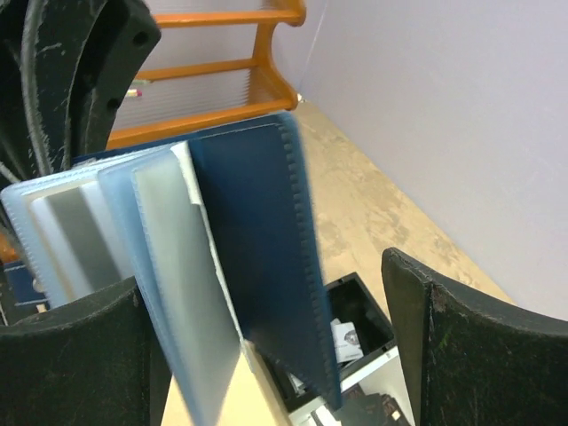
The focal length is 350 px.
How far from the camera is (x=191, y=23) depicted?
44.4 centimetres

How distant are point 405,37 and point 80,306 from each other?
72.6 cm

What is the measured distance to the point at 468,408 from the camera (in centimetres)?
7.9

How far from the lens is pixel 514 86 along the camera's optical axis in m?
0.55

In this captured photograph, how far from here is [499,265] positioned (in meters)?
0.69

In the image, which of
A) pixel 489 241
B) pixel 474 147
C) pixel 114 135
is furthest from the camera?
pixel 489 241

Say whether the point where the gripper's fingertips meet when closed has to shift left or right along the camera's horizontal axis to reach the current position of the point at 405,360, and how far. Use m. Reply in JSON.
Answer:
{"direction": "right", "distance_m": 0.041}

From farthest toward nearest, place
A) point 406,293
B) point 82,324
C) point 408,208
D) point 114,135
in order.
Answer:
point 408,208 → point 114,135 → point 406,293 → point 82,324

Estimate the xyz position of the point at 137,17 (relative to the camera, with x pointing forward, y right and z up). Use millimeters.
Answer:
(139, -62, 81)

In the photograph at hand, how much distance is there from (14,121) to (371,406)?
1.665 ft

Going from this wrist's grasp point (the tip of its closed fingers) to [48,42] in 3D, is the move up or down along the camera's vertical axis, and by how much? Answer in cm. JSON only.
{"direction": "up", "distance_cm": 7.6}

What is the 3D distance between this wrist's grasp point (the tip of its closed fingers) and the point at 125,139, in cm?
42.4

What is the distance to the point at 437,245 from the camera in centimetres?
72.5

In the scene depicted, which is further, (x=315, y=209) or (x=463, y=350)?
(x=315, y=209)

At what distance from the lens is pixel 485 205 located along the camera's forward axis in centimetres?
66.2

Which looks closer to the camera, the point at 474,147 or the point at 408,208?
the point at 474,147

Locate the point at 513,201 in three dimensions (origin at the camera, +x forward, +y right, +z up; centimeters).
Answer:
(61.8, 40.1, 3.0)

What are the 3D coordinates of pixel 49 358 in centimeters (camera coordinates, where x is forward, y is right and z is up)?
(6.0, -4.2, -2.5)

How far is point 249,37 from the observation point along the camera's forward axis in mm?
658

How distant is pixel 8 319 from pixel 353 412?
1.571 ft

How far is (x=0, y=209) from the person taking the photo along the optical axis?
0.458 feet

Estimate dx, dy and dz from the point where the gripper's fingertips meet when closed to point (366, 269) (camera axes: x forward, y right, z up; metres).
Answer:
(0.495, 0.142, -0.080)

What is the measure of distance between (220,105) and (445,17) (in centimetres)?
43.7

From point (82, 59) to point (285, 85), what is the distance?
20.33 inches

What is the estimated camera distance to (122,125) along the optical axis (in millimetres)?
569

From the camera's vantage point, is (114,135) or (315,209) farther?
(315,209)

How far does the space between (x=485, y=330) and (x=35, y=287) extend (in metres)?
0.17
